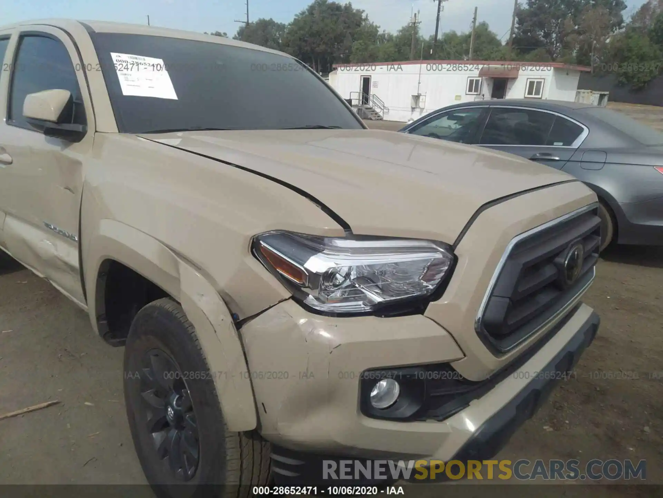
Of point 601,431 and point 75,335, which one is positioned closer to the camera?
point 601,431

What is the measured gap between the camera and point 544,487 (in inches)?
80.7

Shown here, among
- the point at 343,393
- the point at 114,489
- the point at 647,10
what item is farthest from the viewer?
the point at 647,10

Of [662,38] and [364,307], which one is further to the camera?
[662,38]

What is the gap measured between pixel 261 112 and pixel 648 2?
236 ft

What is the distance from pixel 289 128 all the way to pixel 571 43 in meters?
64.9

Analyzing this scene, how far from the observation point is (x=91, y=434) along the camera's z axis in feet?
7.50

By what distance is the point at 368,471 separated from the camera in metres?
1.50

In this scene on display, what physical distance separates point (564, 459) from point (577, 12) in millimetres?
84459

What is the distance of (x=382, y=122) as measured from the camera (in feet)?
93.5

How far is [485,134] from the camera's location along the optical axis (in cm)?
529

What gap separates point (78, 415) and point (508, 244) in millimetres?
2188

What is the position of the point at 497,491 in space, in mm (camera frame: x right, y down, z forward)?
(690, 1008, 2033)

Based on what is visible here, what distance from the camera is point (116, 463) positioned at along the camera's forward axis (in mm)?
2117

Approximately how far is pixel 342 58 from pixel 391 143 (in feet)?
216

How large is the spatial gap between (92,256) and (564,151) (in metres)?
4.31

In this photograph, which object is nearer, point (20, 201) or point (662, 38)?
point (20, 201)

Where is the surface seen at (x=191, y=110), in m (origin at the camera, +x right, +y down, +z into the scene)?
(-0.70, -0.70, 2.46)

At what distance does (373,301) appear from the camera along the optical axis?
1.38m

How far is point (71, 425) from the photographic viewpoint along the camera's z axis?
2352mm

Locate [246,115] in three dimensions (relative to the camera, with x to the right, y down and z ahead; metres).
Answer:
(-0.46, -0.72, 2.64)

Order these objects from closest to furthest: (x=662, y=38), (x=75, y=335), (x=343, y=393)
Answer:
(x=343, y=393)
(x=75, y=335)
(x=662, y=38)

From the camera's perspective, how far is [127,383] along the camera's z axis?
1.99 metres
